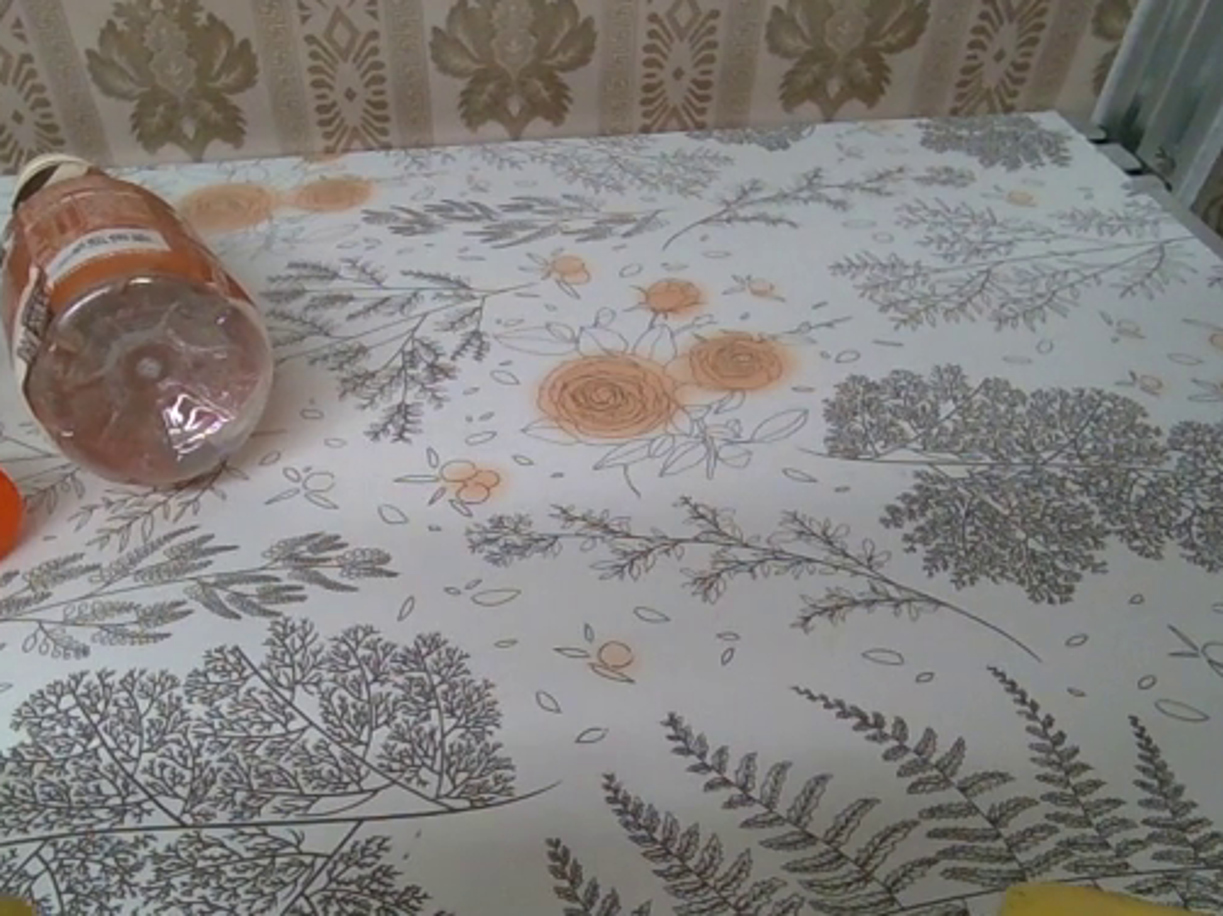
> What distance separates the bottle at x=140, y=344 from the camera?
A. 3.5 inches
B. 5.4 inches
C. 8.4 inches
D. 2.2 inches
C
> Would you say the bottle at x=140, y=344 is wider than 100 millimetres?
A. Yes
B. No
B
